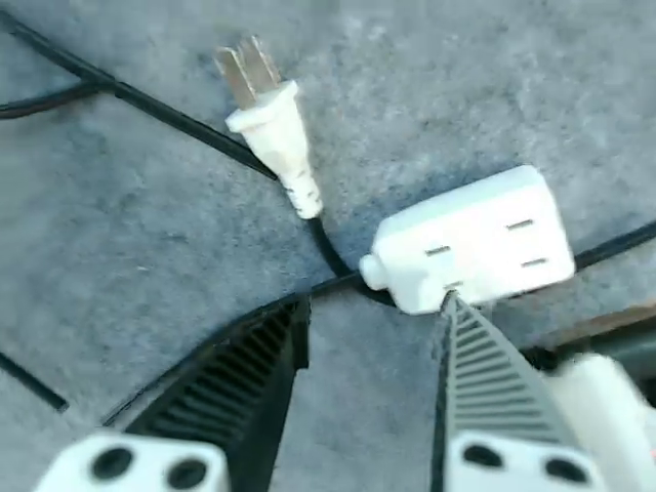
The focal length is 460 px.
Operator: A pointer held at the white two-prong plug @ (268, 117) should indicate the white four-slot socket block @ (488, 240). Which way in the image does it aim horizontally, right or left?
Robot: right
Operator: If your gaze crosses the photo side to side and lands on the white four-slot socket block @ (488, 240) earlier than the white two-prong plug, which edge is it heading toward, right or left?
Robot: left
